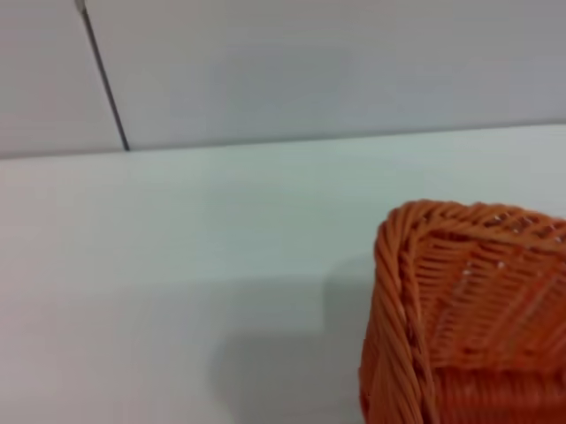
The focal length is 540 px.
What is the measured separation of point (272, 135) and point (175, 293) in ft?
0.511

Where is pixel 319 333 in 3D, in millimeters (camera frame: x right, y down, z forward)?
(27, 76, 342)

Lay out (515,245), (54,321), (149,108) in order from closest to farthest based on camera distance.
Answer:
(515,245) → (54,321) → (149,108)

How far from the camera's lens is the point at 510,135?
446 millimetres

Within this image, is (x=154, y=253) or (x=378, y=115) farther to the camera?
(x=378, y=115)

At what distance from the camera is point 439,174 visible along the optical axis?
1.384 feet

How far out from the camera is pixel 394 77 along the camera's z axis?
0.401 metres

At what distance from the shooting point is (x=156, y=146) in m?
0.434

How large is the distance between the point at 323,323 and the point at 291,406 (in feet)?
0.185

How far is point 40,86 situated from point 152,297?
0.538 ft

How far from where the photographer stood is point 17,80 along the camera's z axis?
14.39 inches

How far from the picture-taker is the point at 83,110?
393mm

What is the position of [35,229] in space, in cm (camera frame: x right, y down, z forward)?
(-17.4, 1.1, 39.1)

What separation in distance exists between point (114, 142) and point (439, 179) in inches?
10.00

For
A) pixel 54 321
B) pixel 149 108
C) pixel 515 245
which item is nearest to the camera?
pixel 515 245

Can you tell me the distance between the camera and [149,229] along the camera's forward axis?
39.1 centimetres

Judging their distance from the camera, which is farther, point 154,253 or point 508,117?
point 508,117

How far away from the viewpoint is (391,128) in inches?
17.55

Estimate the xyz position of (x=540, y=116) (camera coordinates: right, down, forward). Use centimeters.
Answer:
(21.8, -8.1, 45.0)

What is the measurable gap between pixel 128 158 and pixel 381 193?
20.1 centimetres

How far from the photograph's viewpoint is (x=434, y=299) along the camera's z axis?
0.305 metres

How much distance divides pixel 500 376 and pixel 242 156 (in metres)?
0.242
